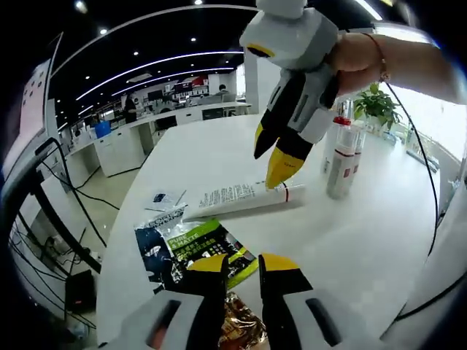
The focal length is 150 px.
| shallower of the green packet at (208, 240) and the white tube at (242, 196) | The green packet. |
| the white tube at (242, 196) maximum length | 7.1 inches. |
